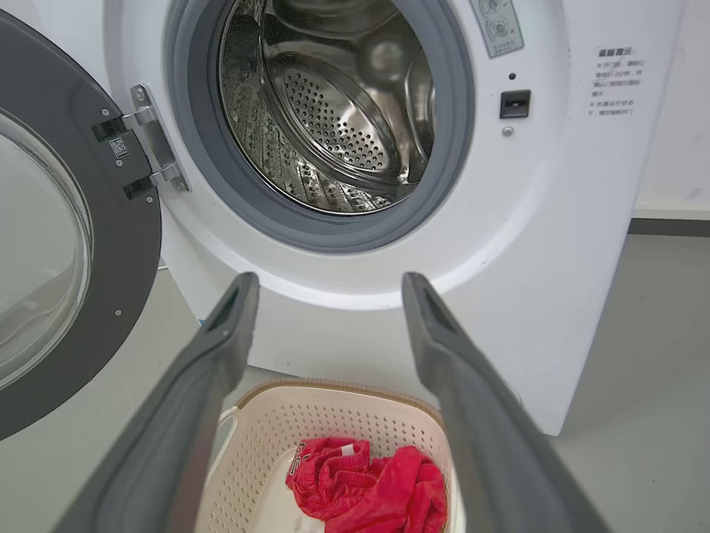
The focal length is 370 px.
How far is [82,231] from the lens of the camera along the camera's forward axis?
39.6cm

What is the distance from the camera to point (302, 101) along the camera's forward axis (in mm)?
770

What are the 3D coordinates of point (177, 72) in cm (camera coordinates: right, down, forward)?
(-20.2, -22.1, 39.7)

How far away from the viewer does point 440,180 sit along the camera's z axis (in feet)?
1.244

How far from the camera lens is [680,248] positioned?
2.847 feet

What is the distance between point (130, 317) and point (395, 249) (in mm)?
362

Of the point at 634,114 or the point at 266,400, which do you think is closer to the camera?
the point at 634,114

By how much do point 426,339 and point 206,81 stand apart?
0.464 m

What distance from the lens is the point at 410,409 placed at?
1.603 feet

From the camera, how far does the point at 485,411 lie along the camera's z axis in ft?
0.235

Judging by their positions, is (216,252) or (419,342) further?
(216,252)

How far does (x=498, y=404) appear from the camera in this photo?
0.238ft

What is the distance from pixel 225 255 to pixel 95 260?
0.576ft

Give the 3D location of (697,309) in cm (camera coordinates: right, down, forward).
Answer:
(65.0, 8.1, 72.7)

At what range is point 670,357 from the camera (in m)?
0.657

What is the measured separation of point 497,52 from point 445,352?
30.3 centimetres

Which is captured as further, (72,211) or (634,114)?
(72,211)
